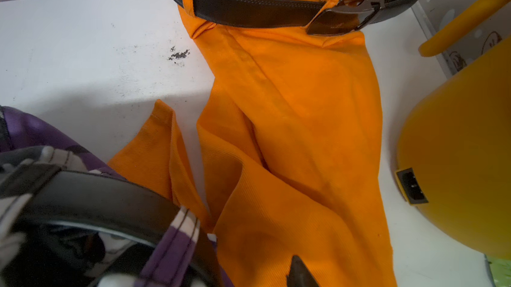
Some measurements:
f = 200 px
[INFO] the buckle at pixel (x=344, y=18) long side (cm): 9
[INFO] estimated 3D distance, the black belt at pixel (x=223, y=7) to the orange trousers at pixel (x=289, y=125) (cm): 13
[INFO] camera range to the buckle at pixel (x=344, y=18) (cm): 23
